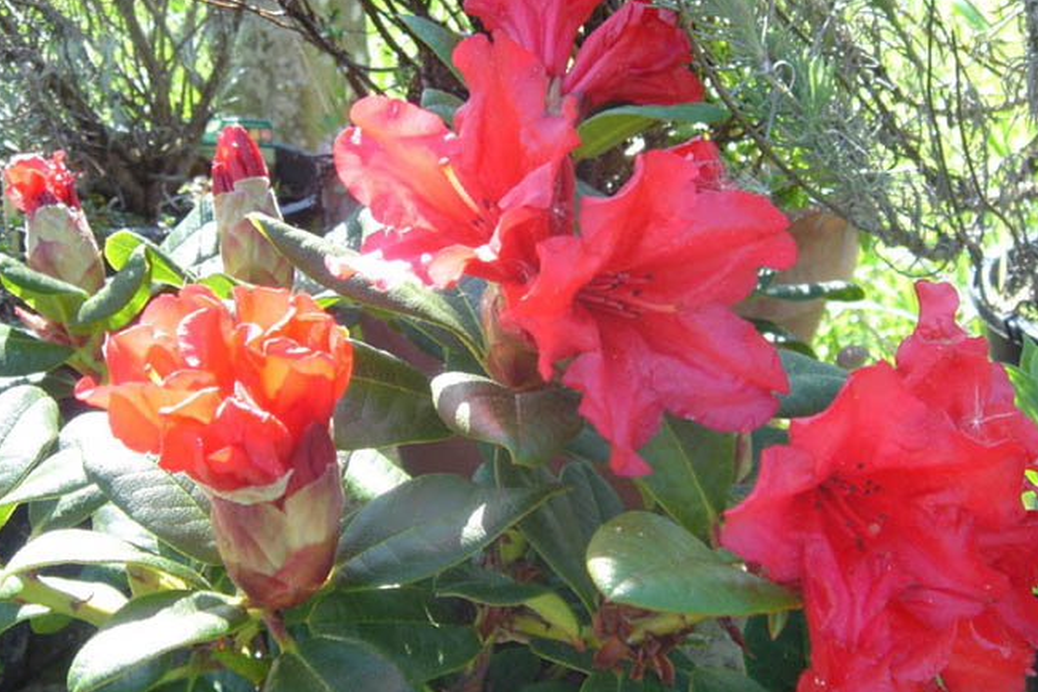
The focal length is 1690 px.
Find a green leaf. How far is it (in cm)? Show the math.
Position in the image: (365, 289)
Edges: (252, 220), (483, 340)
Size in the image = √((483 - 252)² + (340 - 220)²) = 260 px
Actual size ≈ 8.7 cm
Depth = focal length × actual size / size in the image = 1690 × 8.7 / 260 = 56.5 cm
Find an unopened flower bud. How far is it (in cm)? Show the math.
Position in the image: (238, 204)
Edges: (228, 126), (260, 284)
Size in the image = √((260 - 228)² + (284 - 126)²) = 161 px
Actual size ≈ 6.5 cm
Depth = focal length × actual size / size in the image = 1690 × 6.5 / 161 = 68.2 cm
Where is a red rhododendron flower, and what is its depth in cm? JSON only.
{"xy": [906, 546], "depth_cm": 51.3}
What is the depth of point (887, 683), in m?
0.507
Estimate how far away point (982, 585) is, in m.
0.501
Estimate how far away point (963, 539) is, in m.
0.504
